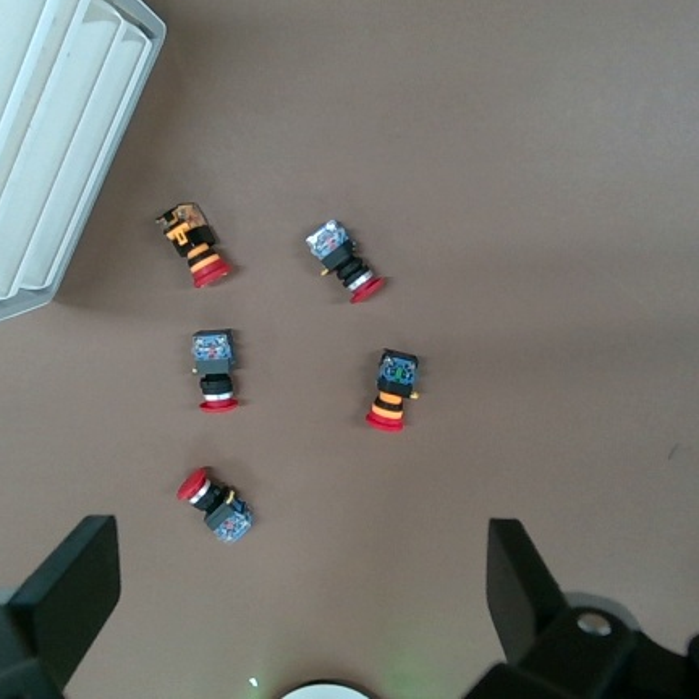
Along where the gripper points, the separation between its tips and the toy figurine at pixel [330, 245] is 17 inches.
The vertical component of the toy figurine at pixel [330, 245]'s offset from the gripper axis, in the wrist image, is 4 inches up.
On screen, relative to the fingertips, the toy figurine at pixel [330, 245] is higher.
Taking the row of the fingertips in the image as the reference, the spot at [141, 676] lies below it.
